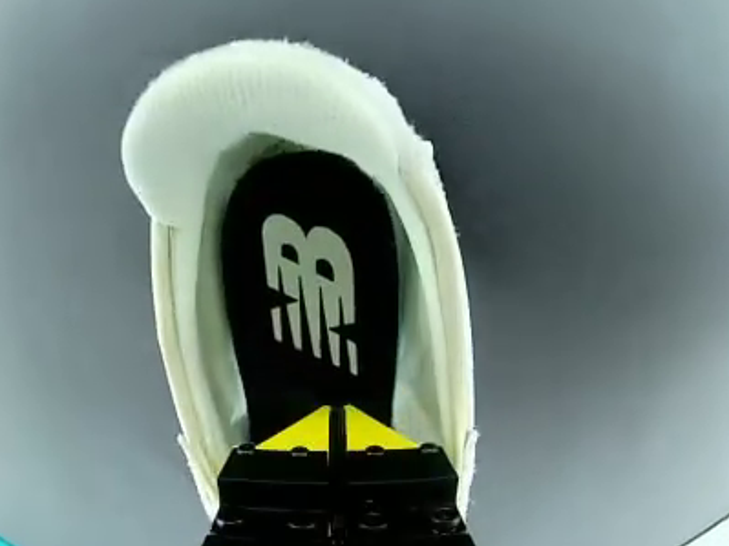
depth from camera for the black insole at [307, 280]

Approx. 12.3 centimeters.

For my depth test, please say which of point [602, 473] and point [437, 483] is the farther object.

Point [602, 473].

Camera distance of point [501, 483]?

Approx. 19.6 centimeters.

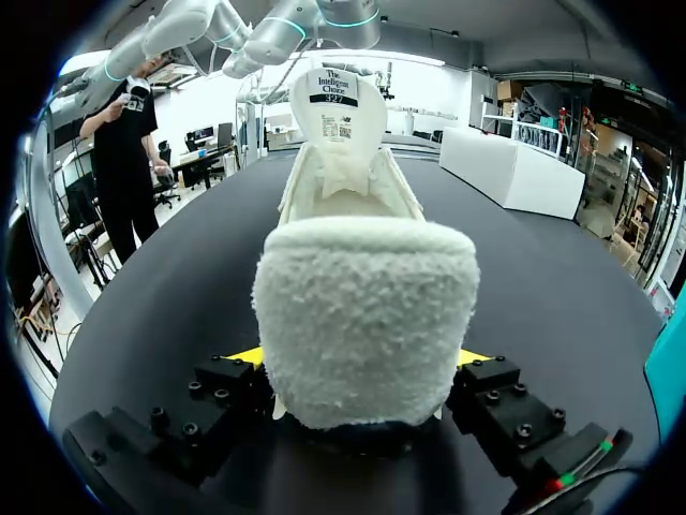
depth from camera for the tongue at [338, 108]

Approx. 12.5 centimeters.

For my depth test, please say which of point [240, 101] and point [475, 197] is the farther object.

Point [240, 101].

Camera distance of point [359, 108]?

Approx. 12.5 centimeters.

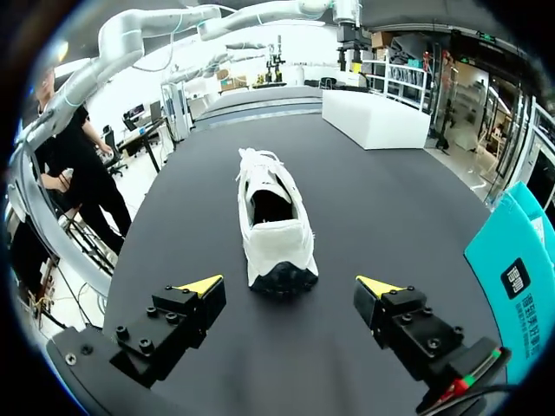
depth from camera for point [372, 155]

Approx. 48.9 centimeters.

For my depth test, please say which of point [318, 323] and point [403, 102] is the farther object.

Point [403, 102].

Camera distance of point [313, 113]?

Approx. 84.0 centimeters.

